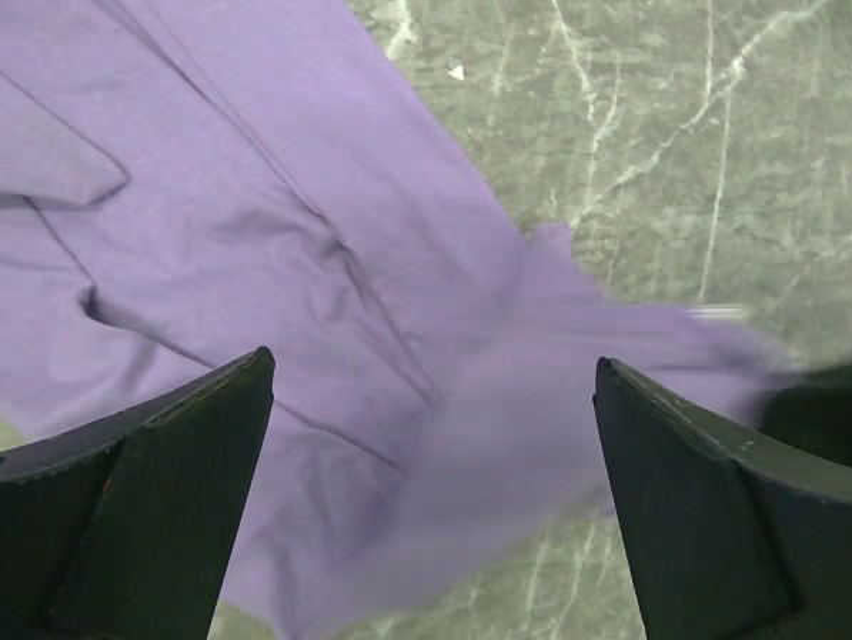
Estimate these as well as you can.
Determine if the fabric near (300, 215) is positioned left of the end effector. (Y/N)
Y.
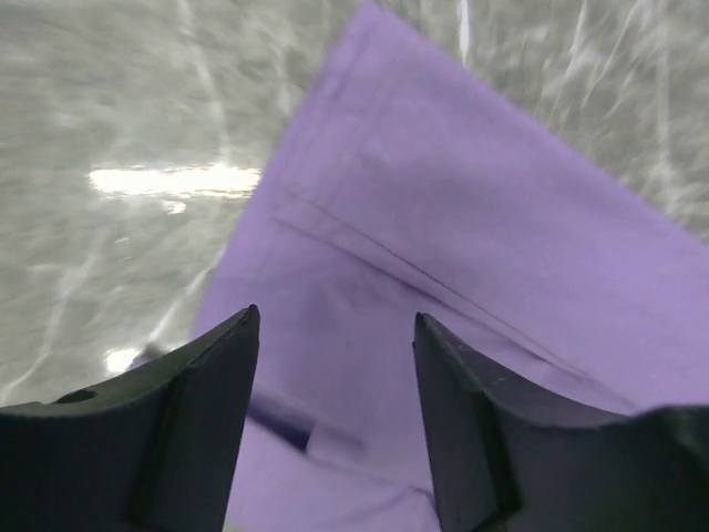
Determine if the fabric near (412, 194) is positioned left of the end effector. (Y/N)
N.
